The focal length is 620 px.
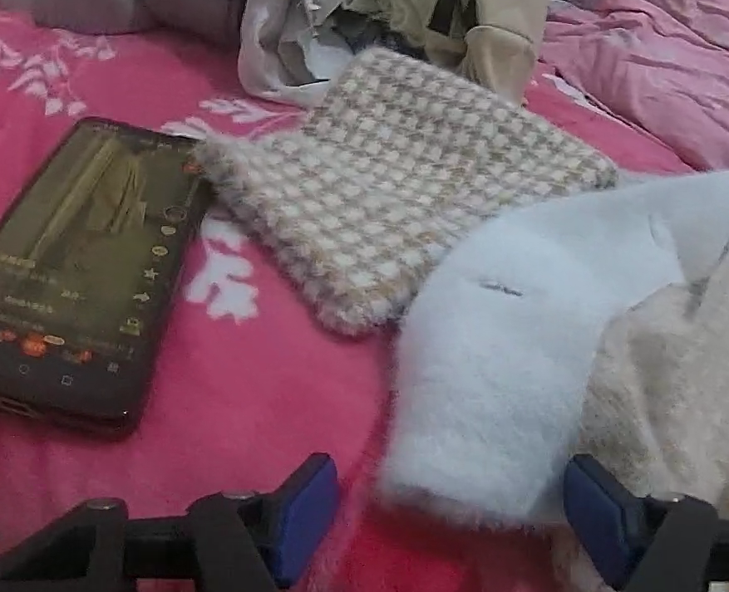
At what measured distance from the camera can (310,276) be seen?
0.751 feet

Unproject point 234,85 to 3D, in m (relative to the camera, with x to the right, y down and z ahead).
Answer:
(-0.085, -0.132, 0.373)

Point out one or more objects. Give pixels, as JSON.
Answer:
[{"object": "white sleeve", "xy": [496, 352]}]

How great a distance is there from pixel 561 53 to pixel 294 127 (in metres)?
0.629

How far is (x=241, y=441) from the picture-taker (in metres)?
0.177

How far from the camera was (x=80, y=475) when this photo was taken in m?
0.157

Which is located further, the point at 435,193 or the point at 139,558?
the point at 435,193

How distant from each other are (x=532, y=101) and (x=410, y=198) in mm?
412

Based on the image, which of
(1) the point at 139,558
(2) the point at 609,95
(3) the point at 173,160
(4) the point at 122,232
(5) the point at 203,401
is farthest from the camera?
(2) the point at 609,95

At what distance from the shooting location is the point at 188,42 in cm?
41.5

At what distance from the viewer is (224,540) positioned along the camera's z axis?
8.7cm

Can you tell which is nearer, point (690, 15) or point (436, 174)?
point (436, 174)

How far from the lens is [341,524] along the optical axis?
0.162 meters

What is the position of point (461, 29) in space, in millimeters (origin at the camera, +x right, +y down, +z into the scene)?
(63, -186, 399)

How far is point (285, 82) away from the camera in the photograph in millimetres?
373

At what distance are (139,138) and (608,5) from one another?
801 millimetres

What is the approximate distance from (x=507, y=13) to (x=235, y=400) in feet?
1.134

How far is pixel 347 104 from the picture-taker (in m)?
0.317
